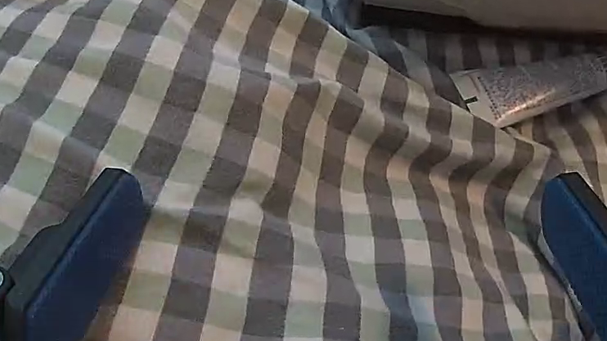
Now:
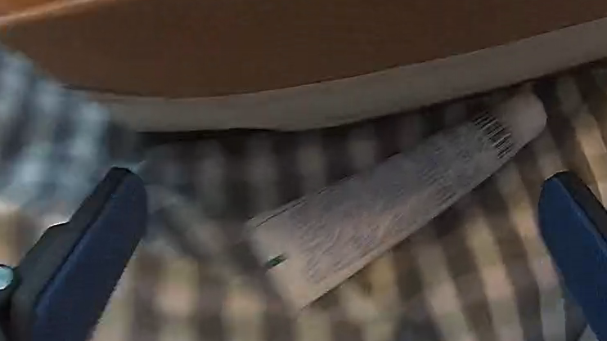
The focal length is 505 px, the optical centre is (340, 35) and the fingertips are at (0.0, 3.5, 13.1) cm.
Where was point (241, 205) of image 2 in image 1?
[442, 67]
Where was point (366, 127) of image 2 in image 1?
[524, 39]
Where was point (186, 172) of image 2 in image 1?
[402, 41]
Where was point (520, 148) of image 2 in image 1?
out of view
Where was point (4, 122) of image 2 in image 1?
out of view
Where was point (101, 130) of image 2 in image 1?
out of view
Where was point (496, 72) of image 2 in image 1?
out of view
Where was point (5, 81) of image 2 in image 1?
out of view
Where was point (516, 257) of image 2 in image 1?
out of view
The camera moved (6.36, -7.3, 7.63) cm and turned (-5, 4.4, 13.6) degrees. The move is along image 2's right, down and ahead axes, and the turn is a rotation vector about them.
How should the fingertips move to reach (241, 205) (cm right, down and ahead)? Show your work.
Match in image 1: (442, 67)
Lens distortion: small
Corrected for the turn = (442, 67) rotated by (5, -4.4, -13.6) degrees = (402, 3)
Parallax in y = 3 - 205 = -202 px
Pixels from centre = 3 - 35 = -32 px
Depth = (focal length * move down - pixels from centre * move ahead) / parallax = (505 * (-7.3) - (-32) * 7.63) / (-202) = (-3686.5 - (-244.16)) / (-202) = -3442.34 / (-202) = 17.0 cm
Right of the camera ≈ -3.5 cm
Down from the camera ≈ 6.1 cm
Offset = (right, down, depth) - fingertips = (-3.5, 6.1, 17.0) - (0.0, 3.5, 13.1) = (-3.5, 2.6, 3.9) cm
If I closed now, would that point be between the fingertips? no
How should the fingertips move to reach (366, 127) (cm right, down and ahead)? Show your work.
Match in image 1: (524, 39)
Lens distortion: small
Corrected for the turn = (524, 39) rotated by (5, -4.4, -13.6) degrees = (473, -43)
Parallax in y = -43 - 127 = -170 px
Pixels from centre = -43 - 35 = -78 px
Depth = (focal length * move down - pixels from centre * move ahead) / parallax = (505 * (-7.3) - (-78) * 7.63) / (-170) = (-3686.5 - (-595.14)) / (-170) = -3091.36 / (-170) = 18.2 cm
Right of the camera = (x - centre x) * depth / focal length = (366 - 340) * 18.2 / 505 = 0.9 cm
Down from the camera = (y - centre y) * depth / focal length = (127 - 35) * 18.2 / 505 = 3.3 cm
Offset = (right, down, depth) - fingertips = (0.9, 3.3, 18.2) - (0.0, 3.5, 13.1) = (0.9, -0.2, 5.1) cm
If I closed now, would that point be between the fingertips? no
